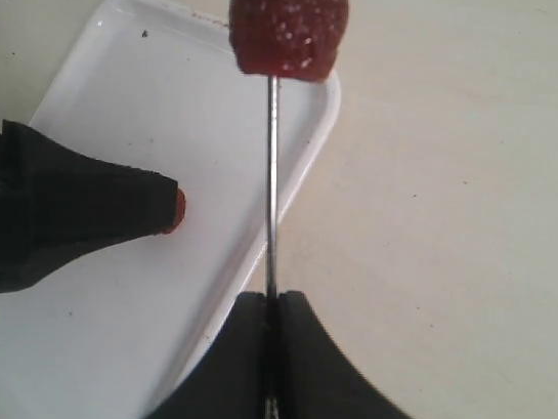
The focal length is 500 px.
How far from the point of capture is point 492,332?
7.70 inches

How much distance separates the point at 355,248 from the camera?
224 mm

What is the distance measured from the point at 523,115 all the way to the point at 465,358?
0.326ft

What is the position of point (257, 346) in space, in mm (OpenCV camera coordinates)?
(-4, 24, 91)

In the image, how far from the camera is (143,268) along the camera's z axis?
0.876 feet

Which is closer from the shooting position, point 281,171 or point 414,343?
point 414,343

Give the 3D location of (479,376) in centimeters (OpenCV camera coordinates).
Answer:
(7.5, 6.2, 19.4)

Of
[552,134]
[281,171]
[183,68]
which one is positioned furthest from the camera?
[183,68]

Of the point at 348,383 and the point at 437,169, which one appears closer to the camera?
the point at 348,383

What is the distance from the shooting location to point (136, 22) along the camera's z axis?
1.026 feet

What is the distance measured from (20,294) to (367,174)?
215mm

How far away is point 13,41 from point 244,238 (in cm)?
25.4

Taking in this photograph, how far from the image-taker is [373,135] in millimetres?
233

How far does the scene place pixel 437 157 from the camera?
21.9 centimetres

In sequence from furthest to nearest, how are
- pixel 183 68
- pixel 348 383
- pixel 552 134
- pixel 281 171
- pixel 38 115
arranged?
1. pixel 38 115
2. pixel 183 68
3. pixel 281 171
4. pixel 552 134
5. pixel 348 383

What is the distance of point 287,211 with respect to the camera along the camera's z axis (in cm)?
24.2

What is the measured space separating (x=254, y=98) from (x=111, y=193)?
0.103 meters

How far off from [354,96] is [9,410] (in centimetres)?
25.1

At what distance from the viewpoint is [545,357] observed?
18.7 cm

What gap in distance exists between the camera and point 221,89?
0.273 meters

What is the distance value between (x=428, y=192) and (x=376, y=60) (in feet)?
0.230

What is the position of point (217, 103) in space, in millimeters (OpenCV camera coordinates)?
(-34, -58, 272)
